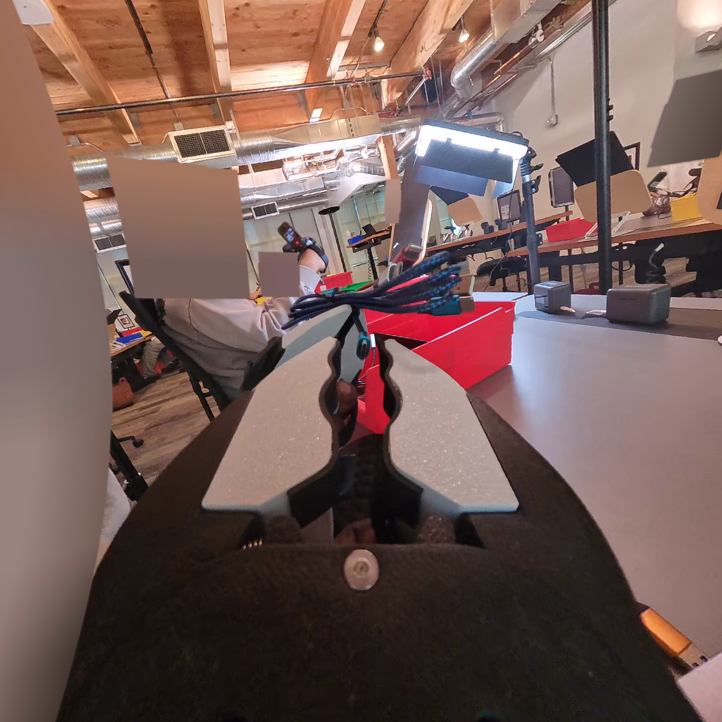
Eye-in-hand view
**Question:** Of the two, the point at (318,77) and the point at (197,43), which one is farther back? Reply in plain English.
**Answer:** Between the point at (318,77) and the point at (197,43), the object deeper in the scene is the point at (318,77).

**Question:** What distance is the point at (628,125) from the camera at (centimetres)? Reply in plain English.
**Answer:** The camera is separated from the point at (628,125) by 364 centimetres.

**Question:** camera to the point at (47,11) distance pls
(in centimetres) Reply in plain English.
**Answer:** The camera is separated from the point at (47,11) by 203 centimetres.

**Question:** Taking depth into account, what's the distance between the point at (161,329) and the point at (582,455) (centimetres)? Reply in plain English.
**Answer:** The 3D distance between the point at (161,329) and the point at (582,455) comes to 102 centimetres.

**Question:** 200 centimetres: is the point at (161,329) farther than that from the camera? (Y/N)
**Answer:** N

**Question:** From this vantage point, how far off is the point at (582,455) (centimetres)? Reply in plain English.
**Answer:** Relative to the camera, the point at (582,455) sits at a depth of 29 centimetres.

